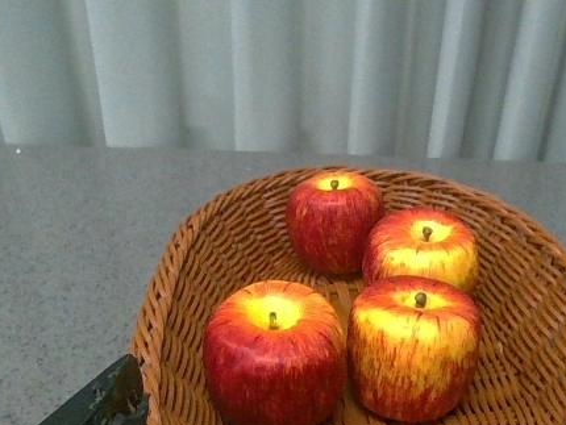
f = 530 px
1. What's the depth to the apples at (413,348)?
Along the camera's viewing axis, the apples at (413,348) is 0.233 metres out.
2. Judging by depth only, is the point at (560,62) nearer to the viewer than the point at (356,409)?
No.
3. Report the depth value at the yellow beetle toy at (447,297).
I don't see the yellow beetle toy anywhere in the frame.
